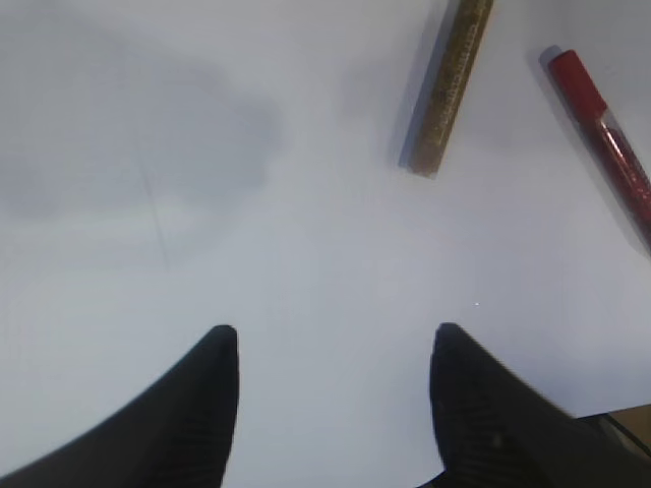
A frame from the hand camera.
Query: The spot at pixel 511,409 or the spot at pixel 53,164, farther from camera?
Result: spot at pixel 53,164
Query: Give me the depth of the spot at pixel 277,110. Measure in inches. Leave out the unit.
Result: 8.8
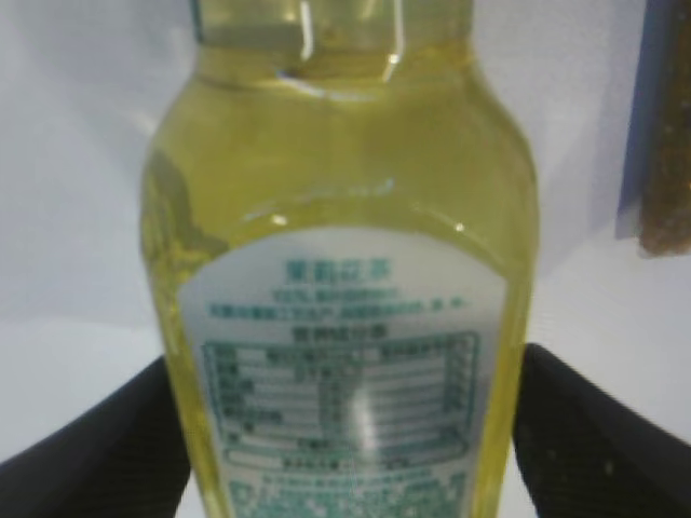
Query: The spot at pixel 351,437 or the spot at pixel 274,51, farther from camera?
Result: spot at pixel 274,51
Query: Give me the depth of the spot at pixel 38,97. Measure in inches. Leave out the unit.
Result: 4.6
